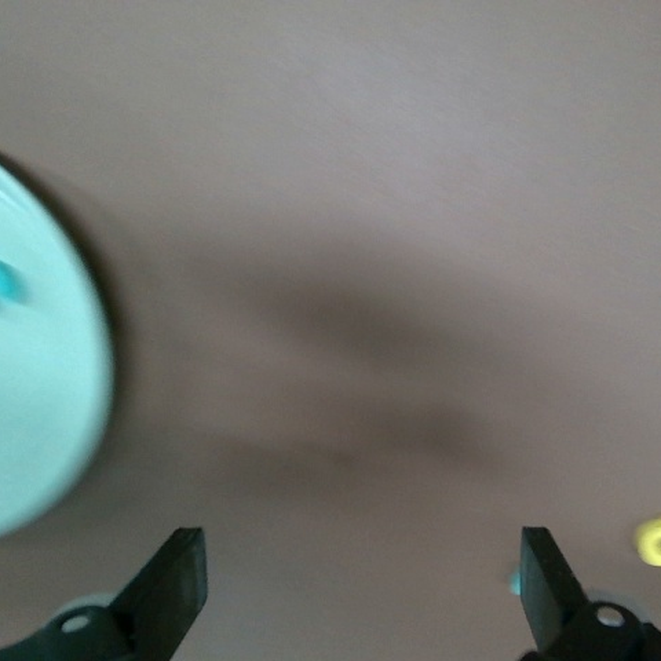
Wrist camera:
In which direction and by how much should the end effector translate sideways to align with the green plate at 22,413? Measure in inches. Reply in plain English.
The sideways correction needed to align the end effector with the green plate at 22,413 is 6.6in left.
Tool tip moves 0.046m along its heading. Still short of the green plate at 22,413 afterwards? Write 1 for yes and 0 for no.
1
